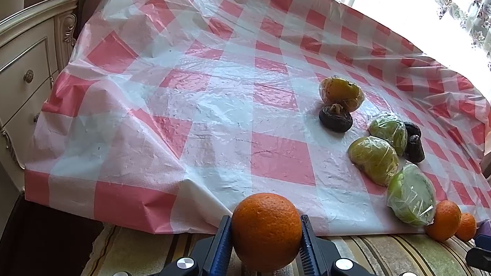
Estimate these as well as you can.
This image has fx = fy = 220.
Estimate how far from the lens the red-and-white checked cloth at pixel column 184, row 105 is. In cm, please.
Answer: From the lens, the red-and-white checked cloth at pixel column 184, row 105 is about 21.1cm away.
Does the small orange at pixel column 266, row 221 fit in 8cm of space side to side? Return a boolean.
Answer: true
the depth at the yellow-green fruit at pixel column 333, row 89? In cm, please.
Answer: From where the picture was taken, the yellow-green fruit at pixel column 333, row 89 is about 25.2cm away.
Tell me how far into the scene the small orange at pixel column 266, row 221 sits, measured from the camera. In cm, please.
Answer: From the viewpoint of this photo, the small orange at pixel column 266, row 221 is 9.6cm away.
